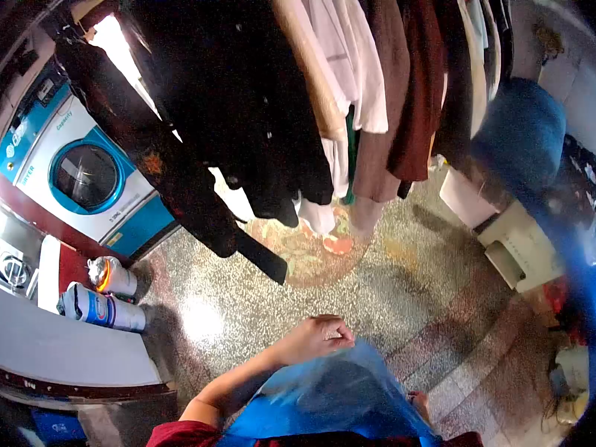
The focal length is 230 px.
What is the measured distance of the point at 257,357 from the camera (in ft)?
1.045

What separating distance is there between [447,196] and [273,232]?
138.5 centimetres

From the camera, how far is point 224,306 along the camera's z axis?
5.014ft

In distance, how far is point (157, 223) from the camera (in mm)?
1917

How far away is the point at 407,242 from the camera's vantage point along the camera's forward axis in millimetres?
1475

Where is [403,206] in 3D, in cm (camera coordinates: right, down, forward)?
(80.6, -12.1, 162.3)

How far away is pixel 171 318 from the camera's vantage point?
5.148ft

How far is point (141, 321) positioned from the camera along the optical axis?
151.0 centimetres

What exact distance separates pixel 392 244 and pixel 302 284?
2.216ft

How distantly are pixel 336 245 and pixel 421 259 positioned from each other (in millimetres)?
617

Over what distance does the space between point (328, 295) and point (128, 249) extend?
1760 mm

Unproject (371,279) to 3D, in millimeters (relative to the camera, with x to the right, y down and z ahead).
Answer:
(485, 376, 1438)

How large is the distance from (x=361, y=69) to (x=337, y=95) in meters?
0.093

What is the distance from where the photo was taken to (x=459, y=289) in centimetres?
125.2

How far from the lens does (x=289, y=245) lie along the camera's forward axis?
1.662 metres

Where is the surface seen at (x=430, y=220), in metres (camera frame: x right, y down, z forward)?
(1.000, -0.013, 1.532)

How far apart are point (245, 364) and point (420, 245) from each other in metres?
1.482

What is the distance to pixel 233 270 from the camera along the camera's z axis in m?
1.678
